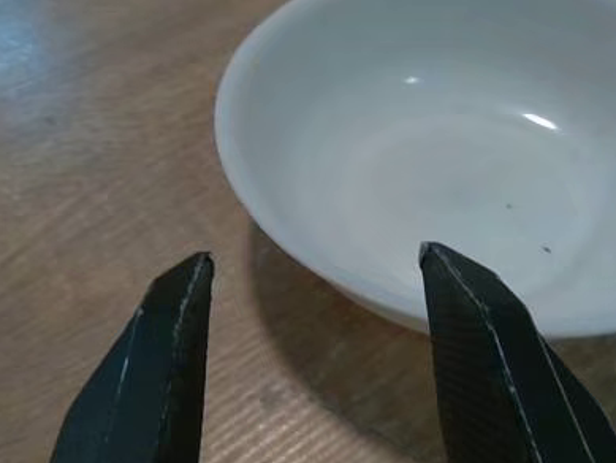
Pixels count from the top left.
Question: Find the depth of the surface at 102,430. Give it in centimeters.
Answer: Close to 6.7 centimeters.

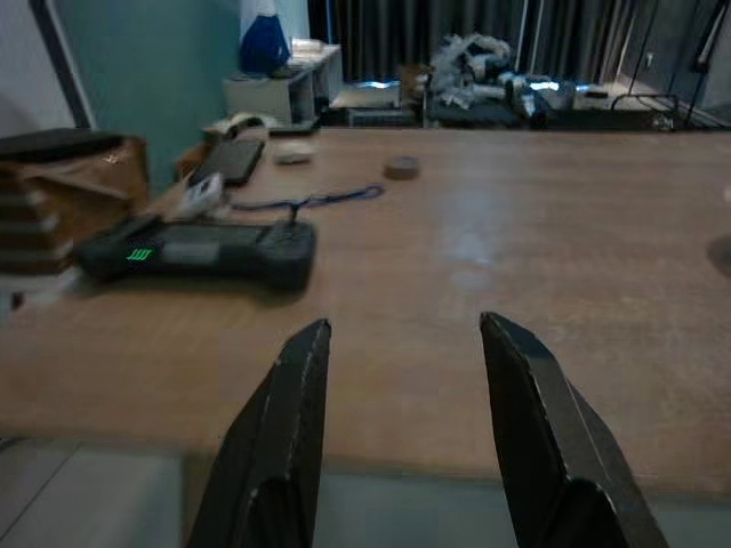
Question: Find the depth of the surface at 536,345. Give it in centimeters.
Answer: Close to 9.0 centimeters.

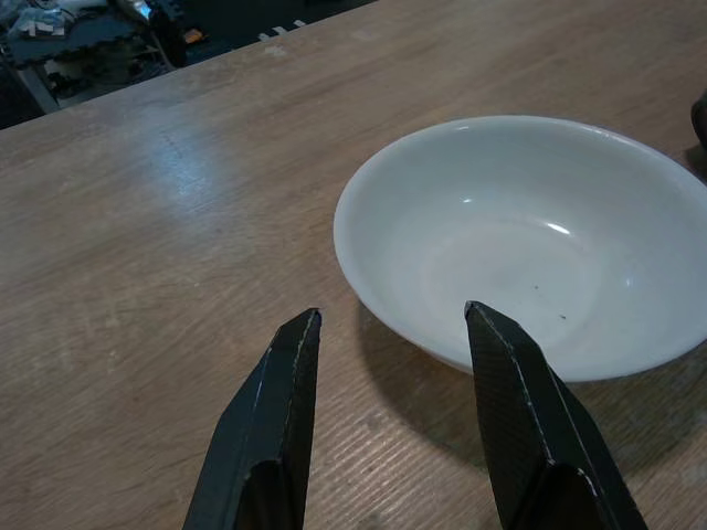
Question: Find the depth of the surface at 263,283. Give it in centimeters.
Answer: Close to 22.3 centimeters.

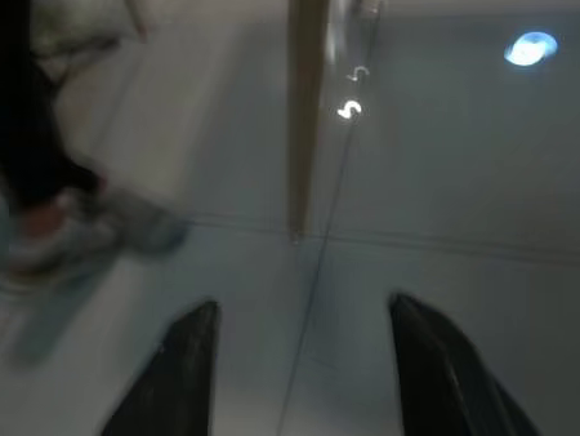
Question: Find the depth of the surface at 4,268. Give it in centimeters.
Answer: Close to 87.1 centimeters.

